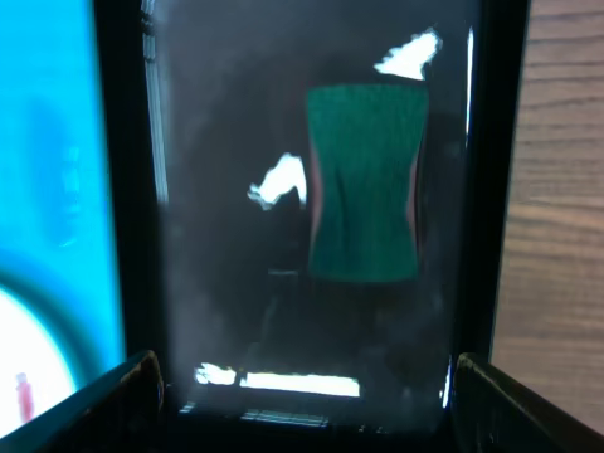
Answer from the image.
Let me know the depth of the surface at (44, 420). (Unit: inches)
Roughly 2.5 in.
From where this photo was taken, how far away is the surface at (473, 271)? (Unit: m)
Roughly 0.219 m.
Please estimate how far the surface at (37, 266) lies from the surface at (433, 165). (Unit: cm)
Roughly 24.3 cm.
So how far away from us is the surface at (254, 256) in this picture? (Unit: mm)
Roughly 234 mm.
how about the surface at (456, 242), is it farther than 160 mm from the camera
Yes.
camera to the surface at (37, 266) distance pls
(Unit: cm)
Roughly 25.3 cm.
